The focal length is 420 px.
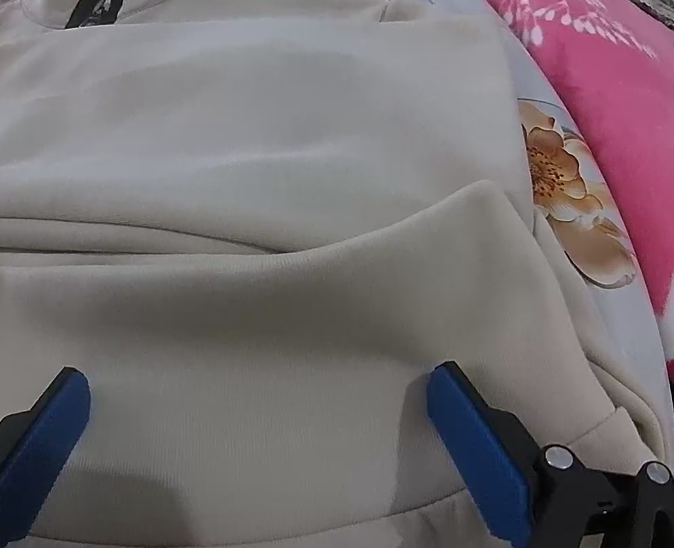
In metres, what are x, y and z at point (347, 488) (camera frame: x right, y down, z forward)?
(0.005, 0.056, 0.100)

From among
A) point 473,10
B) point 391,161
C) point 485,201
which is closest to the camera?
point 485,201

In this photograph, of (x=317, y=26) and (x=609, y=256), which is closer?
(x=609, y=256)

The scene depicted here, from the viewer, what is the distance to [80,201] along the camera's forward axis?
0.109 metres

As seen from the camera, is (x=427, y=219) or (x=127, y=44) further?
(x=127, y=44)

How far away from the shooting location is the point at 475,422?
8.8 cm

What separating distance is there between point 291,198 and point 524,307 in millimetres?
79

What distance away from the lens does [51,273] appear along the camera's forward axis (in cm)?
10.3

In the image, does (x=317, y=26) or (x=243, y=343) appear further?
(x=317, y=26)

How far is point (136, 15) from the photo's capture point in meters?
0.215

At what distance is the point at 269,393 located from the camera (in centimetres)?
10.6

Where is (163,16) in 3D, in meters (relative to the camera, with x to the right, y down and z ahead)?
(-0.104, -0.167, 0.215)

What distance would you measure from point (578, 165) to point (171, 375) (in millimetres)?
199

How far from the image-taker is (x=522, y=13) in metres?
0.297

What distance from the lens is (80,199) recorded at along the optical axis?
109mm

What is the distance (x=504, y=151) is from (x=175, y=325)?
138 millimetres

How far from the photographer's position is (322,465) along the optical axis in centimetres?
10.1

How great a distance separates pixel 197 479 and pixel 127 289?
5.4cm

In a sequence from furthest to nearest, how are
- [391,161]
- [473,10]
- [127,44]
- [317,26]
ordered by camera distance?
[473,10] > [317,26] > [127,44] > [391,161]

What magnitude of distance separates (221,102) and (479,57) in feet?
0.470

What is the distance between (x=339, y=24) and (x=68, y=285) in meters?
0.198

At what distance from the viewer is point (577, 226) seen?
0.159m

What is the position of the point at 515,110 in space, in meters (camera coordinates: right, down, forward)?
(0.089, -0.076, 0.178)
